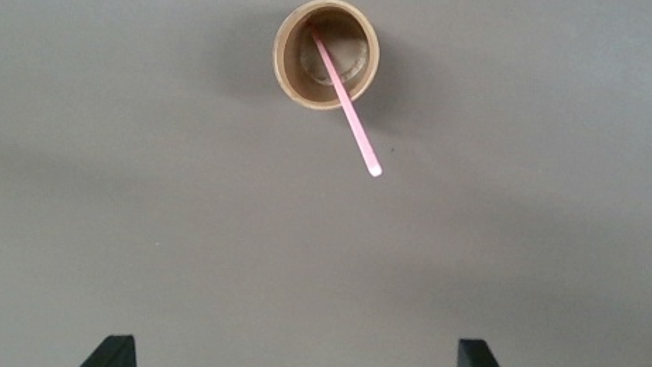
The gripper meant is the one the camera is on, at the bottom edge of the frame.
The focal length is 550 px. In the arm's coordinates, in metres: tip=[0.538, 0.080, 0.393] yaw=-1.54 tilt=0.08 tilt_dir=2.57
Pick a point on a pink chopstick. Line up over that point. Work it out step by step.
Pink chopstick: pixel (373, 161)
Going straight down, the gripper lands at: (340, 142)
Offset right in the picture ≈ 0.028 m
Offset up in the picture ≈ 0.013 m (as if seen from straight overhead; perspective puts the point's pixel below the landing spot)
Picture right, in the arm's axes = (cos(yaw), sin(yaw)) = (cos(-1.54), sin(-1.54)) = (0.031, -1.000)
Picture up, in the arm's axes = (-sin(yaw), cos(yaw)) = (1.000, 0.031)
Move = offset right × picture right + offset up × picture up = 0.028 × (0.031, -1.000) + 0.013 × (1.000, 0.031) = (0.014, -0.028) m
Goal = tip + move = (0.538, 0.080) + (0.014, -0.028) = (0.552, 0.052) m
Distance to move = √(0.014² + (-0.028)²) = 0.031 m
Lined up to begin with (within 0.02 m)? 0.031 ≥ 0.02, so no
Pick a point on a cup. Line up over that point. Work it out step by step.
Cup: pixel (349, 37)
Going straight down, the gripper lands at: (340, 142)
Offset right in the picture ≈ 0.009 m
Offset up in the picture ≈ 0.103 m
Picture right, in the arm's axes = (cos(yaw), sin(yaw)) = (cos(-1.54), sin(-1.54)) = (0.031, -1.000)
Picture up, in the arm's axes = (-sin(yaw), cos(yaw)) = (1.000, 0.031)
Move = offset right × picture right + offset up × picture up = 0.009 × (0.031, -1.000) + 0.103 × (1.000, 0.031) = (0.103, -0.006) m
Goal = tip + move = (0.538, 0.080) + (0.103, -0.006) = (0.641, 0.074) m
Distance to move = √(0.103² + (-0.006)²) = 0.103 m
Lined up to begin with (within 0.02 m)? 0.103 ≥ 0.02, so no
